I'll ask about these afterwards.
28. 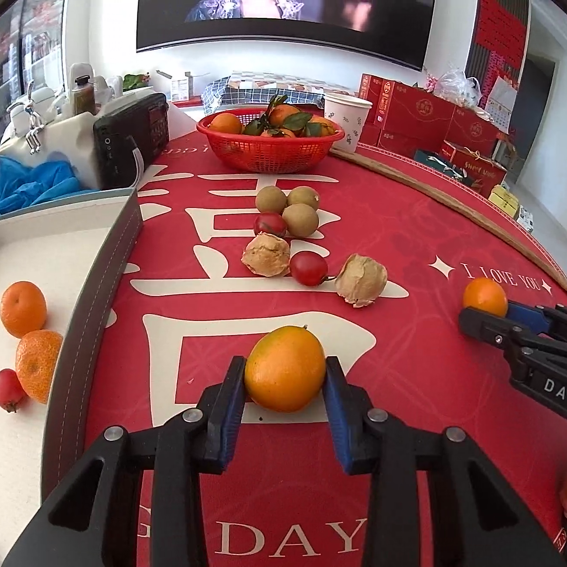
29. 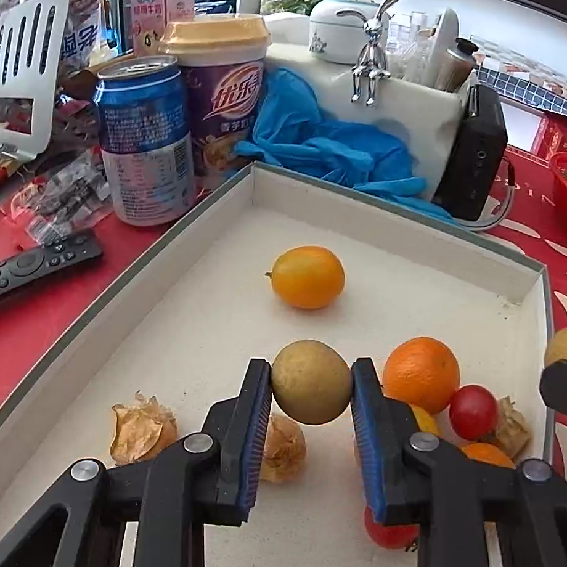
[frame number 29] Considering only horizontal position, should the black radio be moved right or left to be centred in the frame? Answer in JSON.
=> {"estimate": "left"}
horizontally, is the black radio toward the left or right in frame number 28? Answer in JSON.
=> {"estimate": "left"}
